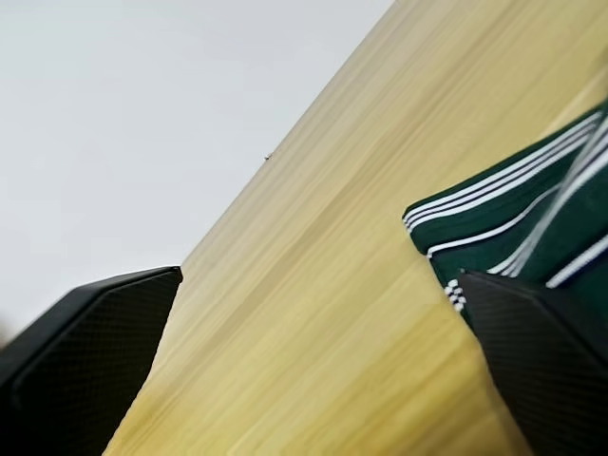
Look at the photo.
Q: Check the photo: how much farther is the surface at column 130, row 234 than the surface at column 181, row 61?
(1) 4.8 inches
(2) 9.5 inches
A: 1
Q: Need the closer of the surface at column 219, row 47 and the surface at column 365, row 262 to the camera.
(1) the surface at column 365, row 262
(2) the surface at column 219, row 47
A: 1
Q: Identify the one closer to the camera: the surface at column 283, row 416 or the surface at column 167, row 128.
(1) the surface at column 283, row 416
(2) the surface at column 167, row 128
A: 1
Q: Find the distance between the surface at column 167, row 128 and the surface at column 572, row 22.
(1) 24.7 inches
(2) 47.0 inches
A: 1
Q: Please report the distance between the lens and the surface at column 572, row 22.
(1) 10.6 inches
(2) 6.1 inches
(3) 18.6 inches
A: 2
